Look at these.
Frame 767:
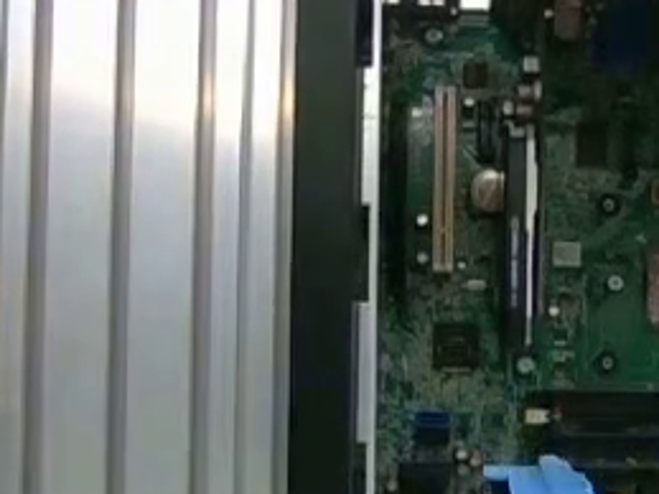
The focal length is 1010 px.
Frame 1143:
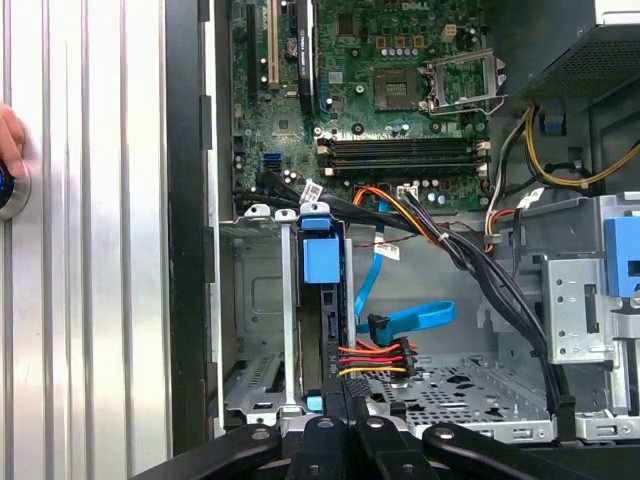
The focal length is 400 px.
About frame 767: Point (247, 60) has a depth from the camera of 52 centimetres.
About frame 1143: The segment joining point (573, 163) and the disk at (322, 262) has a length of 30 centimetres.
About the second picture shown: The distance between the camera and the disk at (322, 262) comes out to 24 centimetres.
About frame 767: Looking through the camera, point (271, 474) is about 49 centimetres away.
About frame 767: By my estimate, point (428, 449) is 46 centimetres from the camera.
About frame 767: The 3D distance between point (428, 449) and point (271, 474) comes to 8 centimetres.
